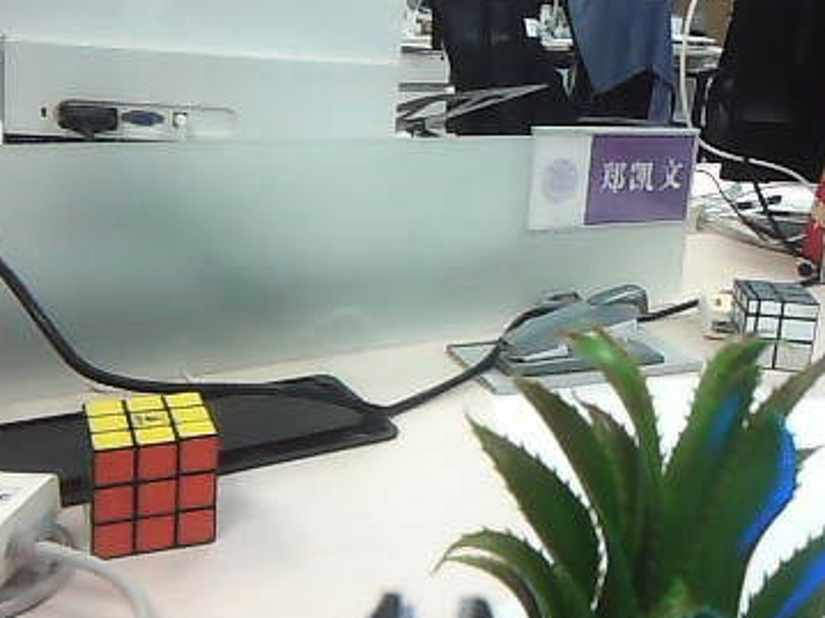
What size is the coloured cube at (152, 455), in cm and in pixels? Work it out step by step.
Actual size ~ 7.6 cm
Opposite edges: (150, 397), (157, 551)
Size in pixels = sqrt((157 - 150)**2 + (551 - 397)**2) = 154 px
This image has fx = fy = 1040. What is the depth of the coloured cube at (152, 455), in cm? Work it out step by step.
Distance from the camera = focal length * actual size / size in pixels = 1040 * 7.6 / 154 = 51.3 cm
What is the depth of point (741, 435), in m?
0.199
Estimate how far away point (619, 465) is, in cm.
20.7
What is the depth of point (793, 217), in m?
1.336
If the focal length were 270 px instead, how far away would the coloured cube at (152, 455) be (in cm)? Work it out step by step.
Distance from the camera = focal length * actual size / size in pixels = 270 * 7.6 / 154 = 13.3 cm
